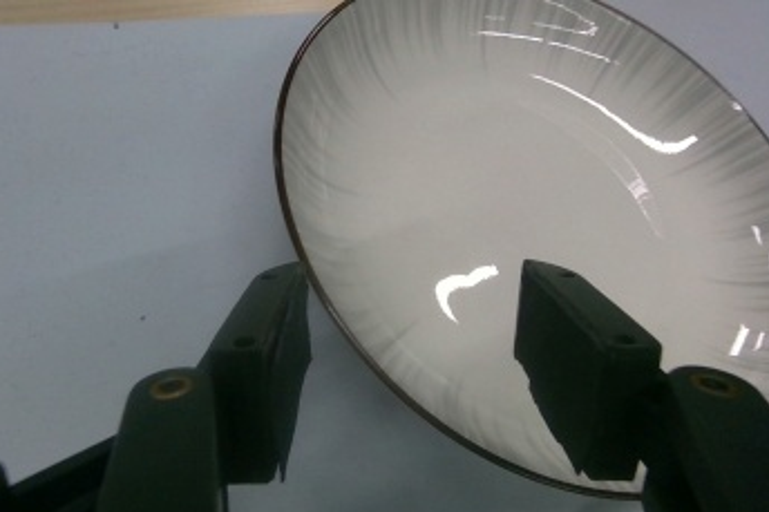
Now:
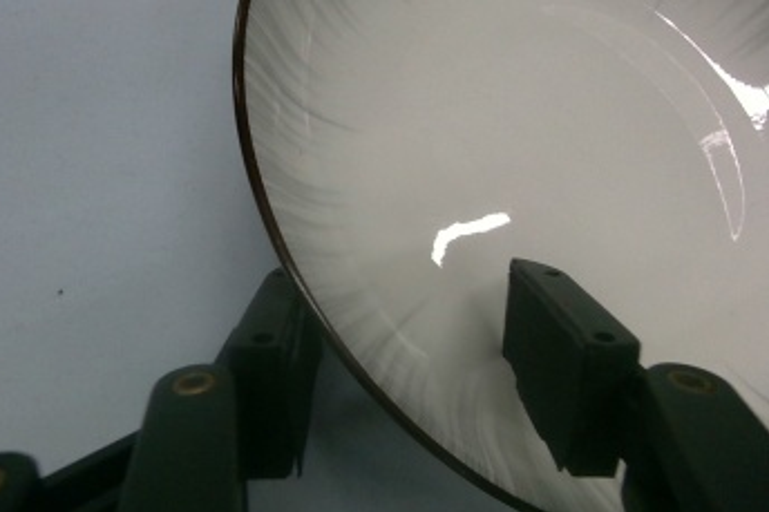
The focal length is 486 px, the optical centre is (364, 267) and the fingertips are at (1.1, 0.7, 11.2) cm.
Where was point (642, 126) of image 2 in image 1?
[584, 184]
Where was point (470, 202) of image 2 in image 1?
[456, 246]
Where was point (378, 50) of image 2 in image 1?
[375, 136]
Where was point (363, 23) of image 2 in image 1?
[362, 116]
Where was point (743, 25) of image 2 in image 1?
[657, 107]
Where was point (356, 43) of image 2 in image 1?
[358, 131]
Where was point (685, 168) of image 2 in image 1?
[622, 215]
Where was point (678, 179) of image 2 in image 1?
[616, 224]
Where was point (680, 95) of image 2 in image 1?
[613, 160]
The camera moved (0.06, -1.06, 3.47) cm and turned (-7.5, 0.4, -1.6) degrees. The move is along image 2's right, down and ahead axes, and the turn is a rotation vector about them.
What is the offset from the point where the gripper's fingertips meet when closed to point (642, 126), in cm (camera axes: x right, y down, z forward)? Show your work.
Match in image 1: (584, 184)
Lens distortion: small
With the camera's turn undone = (584, 184) rotated by (7.5, -0.4, 1.6) degrees = (590, 123)
Shift in x = 590 - 642 = -52 px
Pixels from centre = 590 - 364 = 226 px
Depth = (focal length * move right - pixels from centre * move ahead) / shift = (486 * 0.06 - 226 * 3.47) / (-52) = (29.16 - 784.22) / (-52) = -755.06 / (-52) = 14.5 cm
Right of the camera = (x - centre x) * depth / focal length = (642 - 364) * 14.5 / 486 = 8.3 cm
Down from the camera = (y - centre y) * depth / focal length = (126 - 267) * 14.5 / 486 = -4.2 cm
From the fingertips = (right, down, depth) - fingertips = (8.3, -4.2, 14.5) - (1.1, 0.7, 11.2) = (7.2, -4.9, 3.3) cm
Between the fingers? no
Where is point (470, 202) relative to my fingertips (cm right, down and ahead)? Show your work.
Match in image 1: (456, 246)
Lens distortion: small
With the camera's turn undone = (456, 246) rotated by (7.5, -0.4, 1.6) degrees = (455, 184)
Shift in y = 184 - 202 = -18 px
Pixels from centre = 184 - 267 = -83 px
Depth = (focal length * move down - pixels from centre * move ahead) / shift = (486 * (-1.06) - (-83) * 3.47) / (-18) = (-515.16 - (-288.01)) / (-18) = -227.15 / (-18) = 12.6 cm
Right of the camera = (x - centre x) * depth / focal length = (470 - 364) * 12.6 / 486 = 2.7 cm
Down from the camera = (y - centre y) * depth / focal length = (202 - 267) * 12.6 / 486 = -1.7 cm
From the fingertips = (right, down, depth) - fingertips = (2.7, -1.7, 12.6) - (1.1, 0.7, 11.2) = (1.6, -2.4, 1.4) cm
Between the fingers? no
